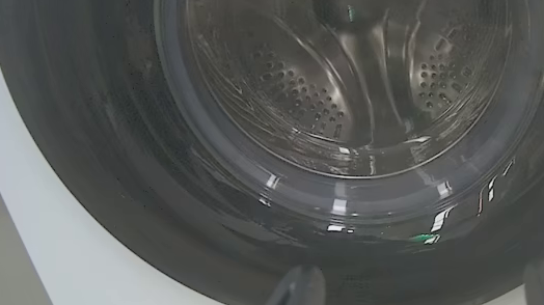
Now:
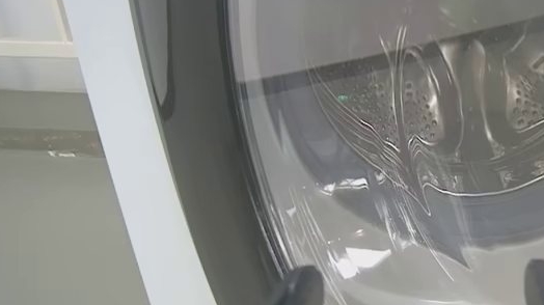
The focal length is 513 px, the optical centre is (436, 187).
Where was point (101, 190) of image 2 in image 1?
[7, 221]
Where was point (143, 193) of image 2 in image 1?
[37, 211]
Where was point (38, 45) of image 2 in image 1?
out of view
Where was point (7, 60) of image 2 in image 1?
out of view
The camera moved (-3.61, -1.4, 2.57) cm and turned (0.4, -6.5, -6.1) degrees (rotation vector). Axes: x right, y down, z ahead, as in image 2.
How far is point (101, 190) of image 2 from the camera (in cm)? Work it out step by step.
Same point in image 1: (7, 221)
Lens distortion: too large to triangulate
Depth ≈ 101.7 cm
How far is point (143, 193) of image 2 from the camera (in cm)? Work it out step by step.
Same point in image 1: (37, 211)
Lens distortion: too large to triangulate
Depth ≈ 40.5 cm
